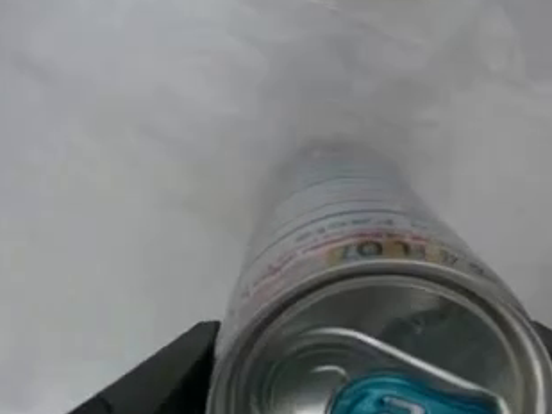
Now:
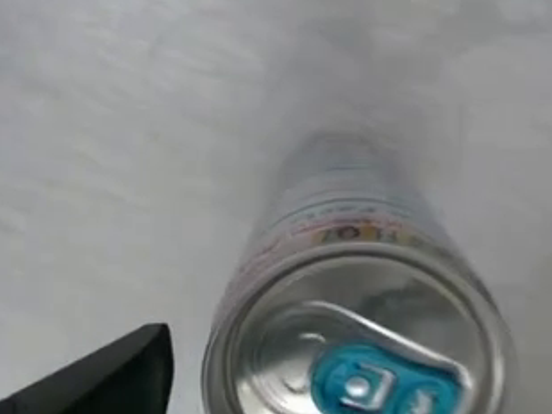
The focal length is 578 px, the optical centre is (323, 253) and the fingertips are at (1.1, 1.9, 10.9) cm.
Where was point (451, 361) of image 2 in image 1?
[486, 391]
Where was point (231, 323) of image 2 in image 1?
[236, 356]
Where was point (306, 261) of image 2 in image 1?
[323, 282]
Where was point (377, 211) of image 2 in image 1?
[396, 223]
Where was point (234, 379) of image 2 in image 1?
out of view
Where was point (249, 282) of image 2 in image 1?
[256, 308]
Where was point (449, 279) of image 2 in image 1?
[487, 300]
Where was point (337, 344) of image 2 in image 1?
[359, 377]
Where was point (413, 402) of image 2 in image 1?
out of view
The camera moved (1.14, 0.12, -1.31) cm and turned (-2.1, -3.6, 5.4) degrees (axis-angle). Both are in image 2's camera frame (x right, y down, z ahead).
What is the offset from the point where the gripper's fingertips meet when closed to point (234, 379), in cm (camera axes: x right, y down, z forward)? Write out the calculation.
In image 1: out of view, so can't triangulate
Depth ~ 9.3 cm
Right of the camera = (x - centre x) * depth / focal length = (234 - 323) * 9.3 / 578 = -1.4 cm
Down from the camera = (y - centre y) * depth / focal length = (379 - 253) * 9.3 / 578 = 2.0 cm
Offset = (right, down, depth) - fingertips = (-1.4, 2.0, 9.3) - (1.1, 1.9, 10.9) = (-2.5, 0.1, -1.6) cm
Would closing now pinch that exact spot? maybe
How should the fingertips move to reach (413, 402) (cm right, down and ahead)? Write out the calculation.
In image 1: out of view, so can't triangulate
Depth ~ 9.4 cm
Right of the camera = (x - centre x) * depth / focal length = (413 - 323) * 9.4 / 578 = 1.5 cm
Down from the camera = (y - centre y) * depth / focal length = (402 - 253) * 9.4 / 578 = 2.4 cm
Offset = (right, down, depth) - fingertips = (1.5, 2.4, 9.4) - (1.1, 1.9, 10.9) = (0.4, 0.5, -1.5) cm
Would closing now pinch that exact spot? yes
